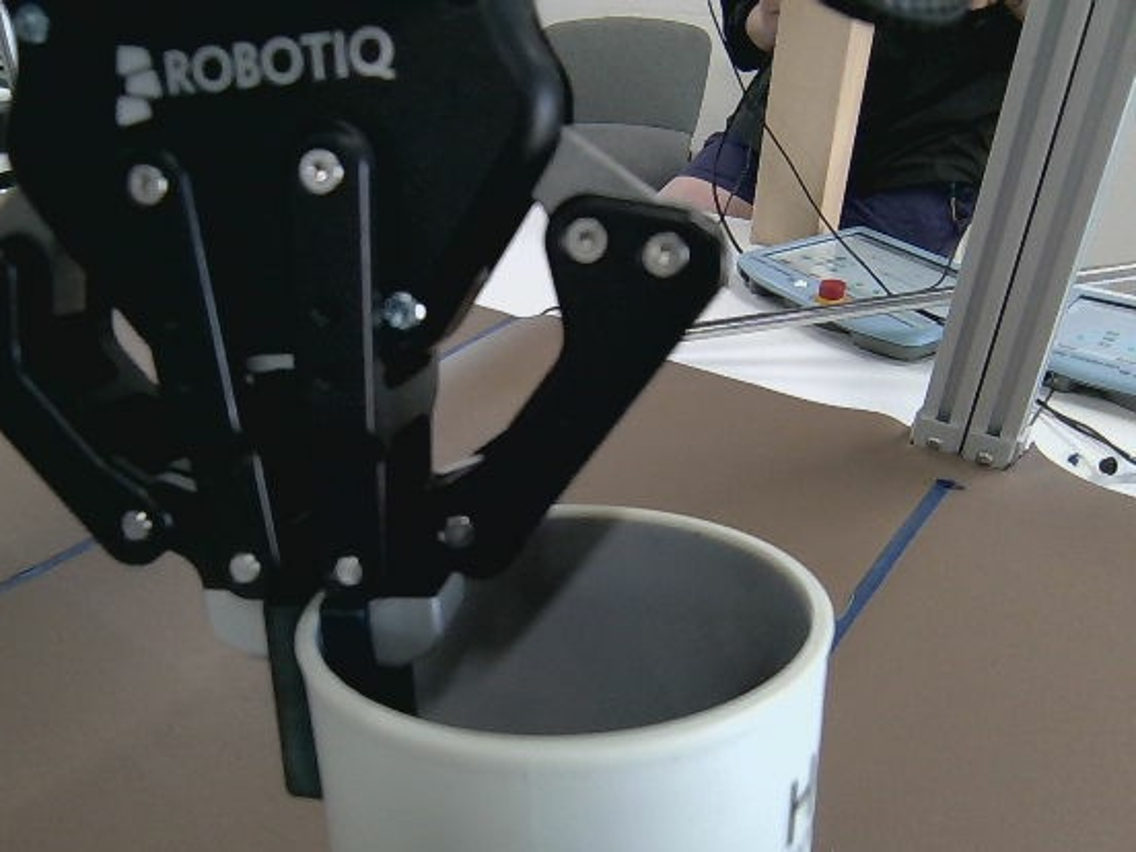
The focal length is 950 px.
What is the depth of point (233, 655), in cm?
50.7
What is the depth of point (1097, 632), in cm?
50.9
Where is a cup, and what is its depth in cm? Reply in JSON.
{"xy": [585, 818], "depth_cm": 11.0}
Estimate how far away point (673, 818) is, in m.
0.111
